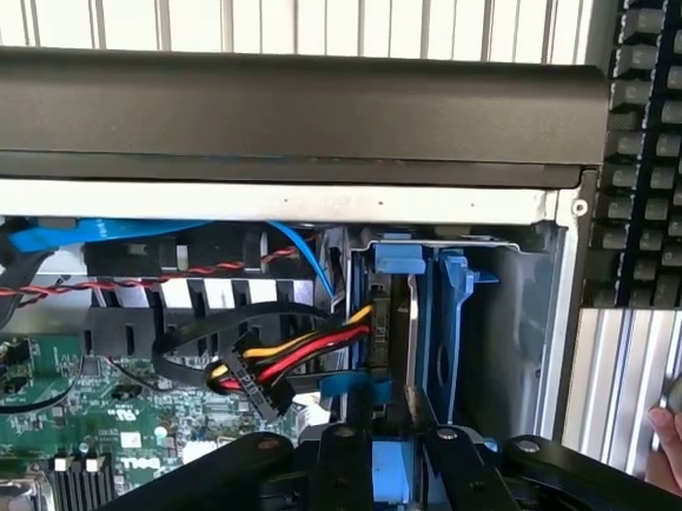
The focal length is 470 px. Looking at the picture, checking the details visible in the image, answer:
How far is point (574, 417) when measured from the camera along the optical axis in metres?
0.35

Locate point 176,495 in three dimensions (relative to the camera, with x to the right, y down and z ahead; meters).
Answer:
(-0.030, 0.043, 0.083)

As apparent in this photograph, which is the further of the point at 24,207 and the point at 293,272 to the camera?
the point at 293,272

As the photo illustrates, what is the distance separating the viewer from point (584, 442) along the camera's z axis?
350 mm

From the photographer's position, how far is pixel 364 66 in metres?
0.14

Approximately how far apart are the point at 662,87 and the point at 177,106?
27.8cm

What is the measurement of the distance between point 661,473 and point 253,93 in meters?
0.38

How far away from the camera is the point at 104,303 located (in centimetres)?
22.3

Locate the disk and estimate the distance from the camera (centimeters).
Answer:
(399, 339), 16.9 centimeters

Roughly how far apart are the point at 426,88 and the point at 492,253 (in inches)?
3.53

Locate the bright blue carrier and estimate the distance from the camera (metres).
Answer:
(397,259), 0.154 metres

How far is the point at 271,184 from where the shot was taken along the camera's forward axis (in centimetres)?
14.0

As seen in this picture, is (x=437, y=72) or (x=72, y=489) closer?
(x=437, y=72)

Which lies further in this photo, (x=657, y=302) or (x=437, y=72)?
(x=657, y=302)

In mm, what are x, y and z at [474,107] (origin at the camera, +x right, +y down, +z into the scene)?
(39, -43, 136)

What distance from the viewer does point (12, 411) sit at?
0.979 ft

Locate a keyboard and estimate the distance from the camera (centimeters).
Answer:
(669,135), 27.1 centimeters

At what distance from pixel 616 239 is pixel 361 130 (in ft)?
0.73

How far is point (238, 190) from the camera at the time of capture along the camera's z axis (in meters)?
0.14

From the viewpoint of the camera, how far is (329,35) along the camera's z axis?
0.30m
